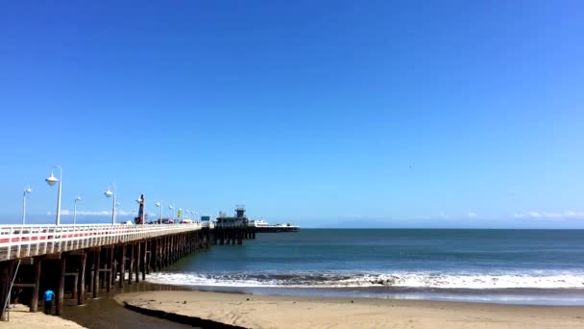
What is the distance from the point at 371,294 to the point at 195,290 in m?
9.73

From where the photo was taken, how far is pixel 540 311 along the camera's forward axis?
20250mm

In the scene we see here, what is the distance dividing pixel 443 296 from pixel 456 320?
27.8ft

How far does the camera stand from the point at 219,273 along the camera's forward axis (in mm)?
35781

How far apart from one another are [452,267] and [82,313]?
110 ft

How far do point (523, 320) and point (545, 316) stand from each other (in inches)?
75.6

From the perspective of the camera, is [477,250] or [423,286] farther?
[477,250]

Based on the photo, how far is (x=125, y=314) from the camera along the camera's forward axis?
18047 millimetres

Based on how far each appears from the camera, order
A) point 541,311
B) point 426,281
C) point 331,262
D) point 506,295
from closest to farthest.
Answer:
point 541,311 < point 506,295 < point 426,281 < point 331,262

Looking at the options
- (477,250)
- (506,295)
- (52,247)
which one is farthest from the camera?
(477,250)

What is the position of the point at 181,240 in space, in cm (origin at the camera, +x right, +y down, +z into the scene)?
(-1219, 839, 5184)

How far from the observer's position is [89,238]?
822 inches

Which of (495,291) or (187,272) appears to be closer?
(495,291)

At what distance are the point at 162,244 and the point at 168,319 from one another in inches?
992

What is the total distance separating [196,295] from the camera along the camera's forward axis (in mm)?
23359

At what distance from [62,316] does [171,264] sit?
27.4 meters

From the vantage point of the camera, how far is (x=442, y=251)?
71.1m

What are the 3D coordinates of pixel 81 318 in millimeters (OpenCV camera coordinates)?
(-7560, 5528, 16922)

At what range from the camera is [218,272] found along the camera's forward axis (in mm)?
36594

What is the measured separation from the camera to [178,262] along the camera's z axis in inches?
1873

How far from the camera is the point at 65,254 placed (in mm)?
18391

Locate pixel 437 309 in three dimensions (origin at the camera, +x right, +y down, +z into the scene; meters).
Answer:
(6.25, 6.21, 20.27)
